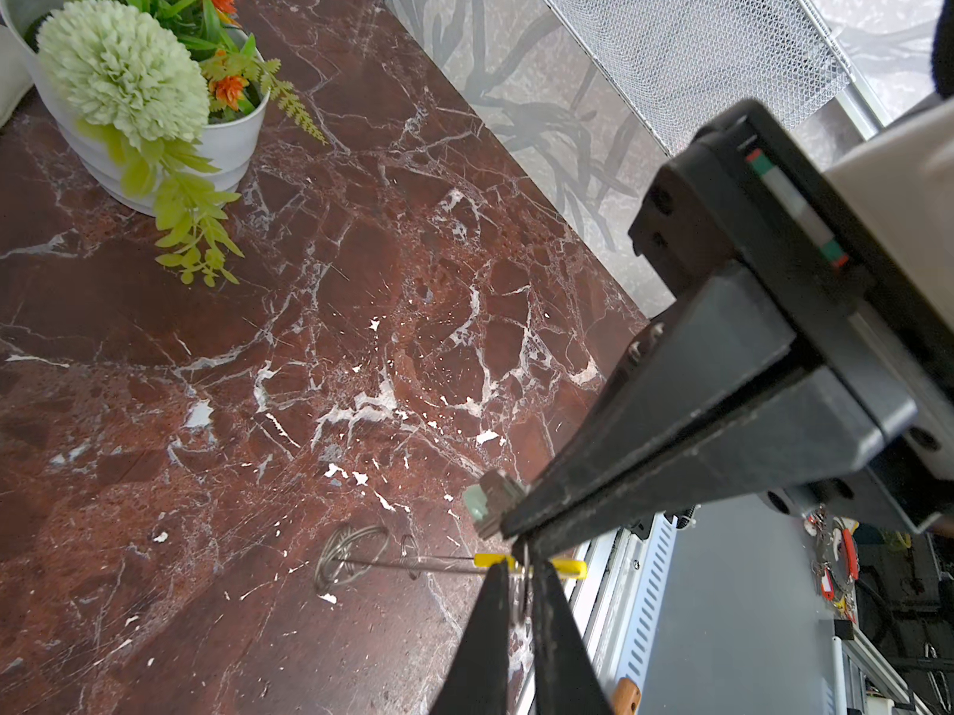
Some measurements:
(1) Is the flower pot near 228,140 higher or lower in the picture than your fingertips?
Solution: In the picture, the flower pot near 228,140 appears higher than the fingertips.
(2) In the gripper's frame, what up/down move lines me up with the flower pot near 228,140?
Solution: You'd move 3.5 inches up.
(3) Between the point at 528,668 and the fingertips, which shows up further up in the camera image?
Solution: The fingertips are further up in the camera image.
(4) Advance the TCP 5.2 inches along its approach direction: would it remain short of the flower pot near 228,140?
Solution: Yes.
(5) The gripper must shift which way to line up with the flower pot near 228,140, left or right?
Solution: I'm going with left.
